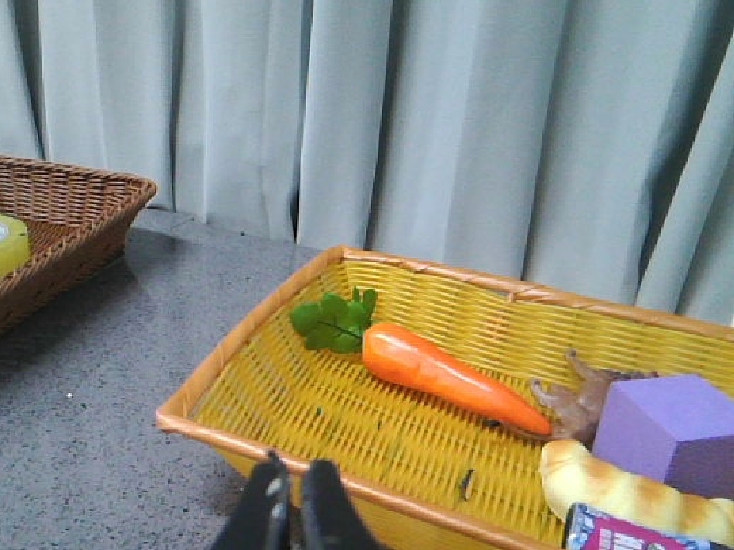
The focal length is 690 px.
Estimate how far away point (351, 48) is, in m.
0.658
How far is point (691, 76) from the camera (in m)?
0.576
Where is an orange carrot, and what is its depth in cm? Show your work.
Location: (397, 354)
Opposite edges: (362, 341), (527, 402)
Size in pixels = √((527 - 362)² + (402 - 341)²) = 176 px
Real size ≈ 12.2 cm
Distance = focal length × real size / size in pixels = 690 × 12.2 / 176 = 47.8 cm
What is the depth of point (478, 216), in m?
0.685
